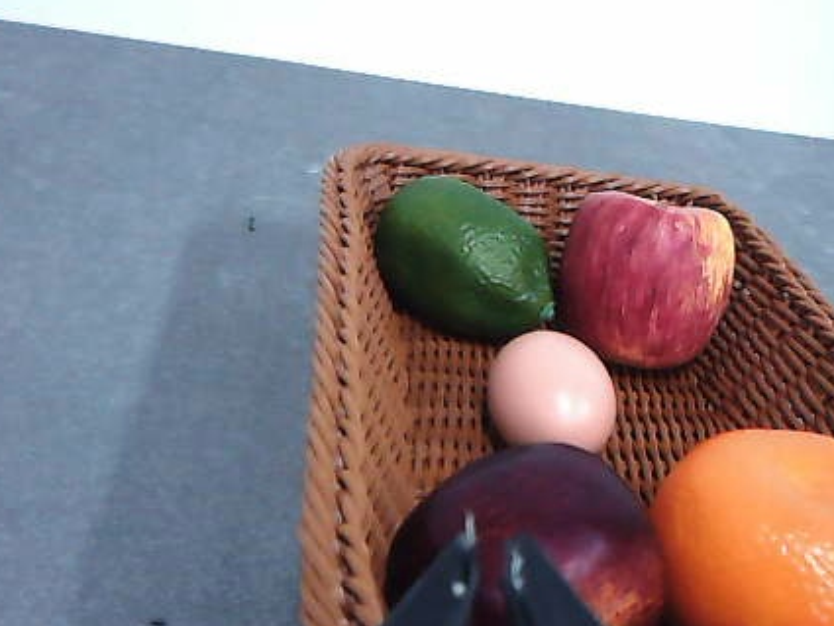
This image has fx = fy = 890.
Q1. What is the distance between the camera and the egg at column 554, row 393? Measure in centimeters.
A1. 29.1 centimeters

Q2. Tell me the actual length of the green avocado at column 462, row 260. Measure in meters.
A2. 0.083 meters

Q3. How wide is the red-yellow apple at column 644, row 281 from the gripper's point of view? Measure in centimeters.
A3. 6.8 centimeters

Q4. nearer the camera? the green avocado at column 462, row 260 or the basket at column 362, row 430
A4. the basket

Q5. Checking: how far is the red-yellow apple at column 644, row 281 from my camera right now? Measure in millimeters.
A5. 343 millimeters

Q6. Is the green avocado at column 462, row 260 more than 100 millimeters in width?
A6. no

